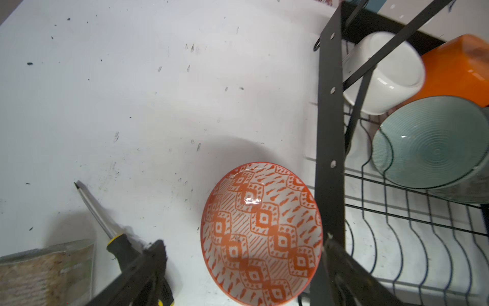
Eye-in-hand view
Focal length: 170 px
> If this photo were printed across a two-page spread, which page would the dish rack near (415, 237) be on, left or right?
Right
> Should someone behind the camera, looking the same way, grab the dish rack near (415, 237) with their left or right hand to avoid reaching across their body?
Right
